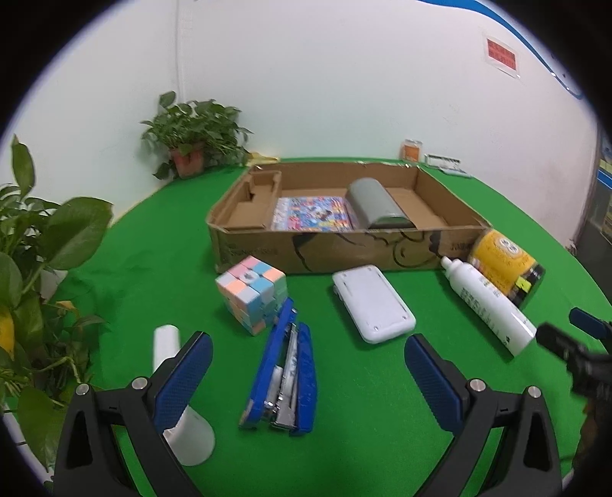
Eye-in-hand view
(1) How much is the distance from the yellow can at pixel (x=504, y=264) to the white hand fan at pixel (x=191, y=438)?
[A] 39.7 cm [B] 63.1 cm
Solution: [A] 39.7 cm
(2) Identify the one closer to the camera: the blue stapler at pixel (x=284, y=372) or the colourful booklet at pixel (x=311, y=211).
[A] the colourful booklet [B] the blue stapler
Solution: [B] the blue stapler
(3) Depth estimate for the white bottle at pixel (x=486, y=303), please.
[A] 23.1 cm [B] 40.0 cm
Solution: [A] 23.1 cm
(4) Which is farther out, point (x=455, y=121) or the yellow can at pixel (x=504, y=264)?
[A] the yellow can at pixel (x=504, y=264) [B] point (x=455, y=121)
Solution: [B] point (x=455, y=121)
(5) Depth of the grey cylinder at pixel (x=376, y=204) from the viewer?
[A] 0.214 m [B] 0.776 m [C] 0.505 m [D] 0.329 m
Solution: [D] 0.329 m
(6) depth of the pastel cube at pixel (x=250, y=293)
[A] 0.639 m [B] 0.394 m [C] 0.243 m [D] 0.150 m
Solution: [C] 0.243 m
